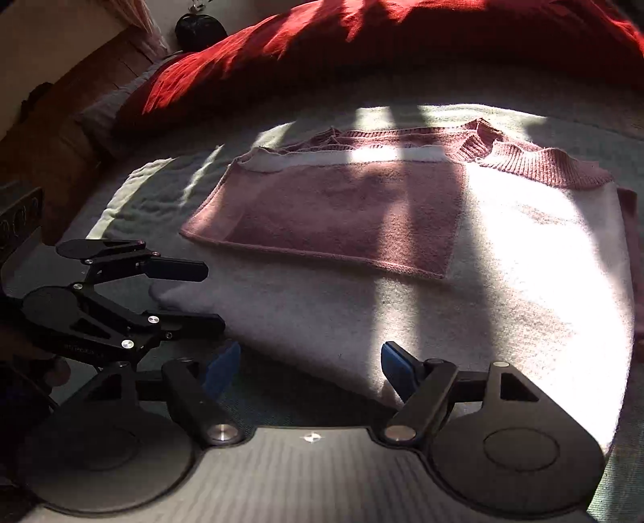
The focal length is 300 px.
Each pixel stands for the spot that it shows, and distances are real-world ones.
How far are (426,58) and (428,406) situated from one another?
53.9 centimetres

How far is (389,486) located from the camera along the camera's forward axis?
1.63 inches

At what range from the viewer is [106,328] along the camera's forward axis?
0.135 metres

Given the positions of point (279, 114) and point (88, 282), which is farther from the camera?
point (279, 114)

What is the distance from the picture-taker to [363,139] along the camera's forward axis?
33.6 cm

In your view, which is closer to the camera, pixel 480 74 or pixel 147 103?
pixel 480 74

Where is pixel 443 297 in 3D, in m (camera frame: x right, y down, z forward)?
(0.090, 0.015, 0.191)

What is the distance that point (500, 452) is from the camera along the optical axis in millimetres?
44

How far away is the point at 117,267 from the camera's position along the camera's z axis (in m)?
0.192

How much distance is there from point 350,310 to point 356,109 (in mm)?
334

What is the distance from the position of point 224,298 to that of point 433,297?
0.608 ft

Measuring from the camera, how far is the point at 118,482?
3.5 cm

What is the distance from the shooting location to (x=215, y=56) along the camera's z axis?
1.992 ft

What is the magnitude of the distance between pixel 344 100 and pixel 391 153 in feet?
0.674

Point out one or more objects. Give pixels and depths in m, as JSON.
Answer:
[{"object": "big red blanket", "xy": [362, 40], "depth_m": 0.399}, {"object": "grey-green bed cover", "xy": [161, 193], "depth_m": 0.527}]

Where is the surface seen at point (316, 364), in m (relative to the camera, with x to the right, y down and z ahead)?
(0.003, 0.062, 0.205)

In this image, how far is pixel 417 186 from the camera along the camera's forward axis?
0.252 metres

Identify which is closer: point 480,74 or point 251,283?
point 251,283
